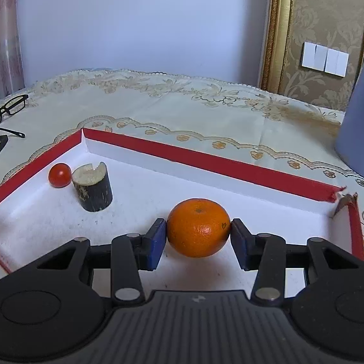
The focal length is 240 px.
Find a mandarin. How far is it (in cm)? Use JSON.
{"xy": [198, 228], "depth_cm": 12.9}
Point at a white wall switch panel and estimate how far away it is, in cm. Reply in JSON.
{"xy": [324, 58], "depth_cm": 67.5}
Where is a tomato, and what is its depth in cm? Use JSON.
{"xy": [59, 175], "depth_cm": 22.5}
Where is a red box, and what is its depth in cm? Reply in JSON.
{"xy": [201, 158], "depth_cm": 24.3}
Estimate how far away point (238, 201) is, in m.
0.233
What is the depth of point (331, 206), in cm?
21.1
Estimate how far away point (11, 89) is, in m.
0.971
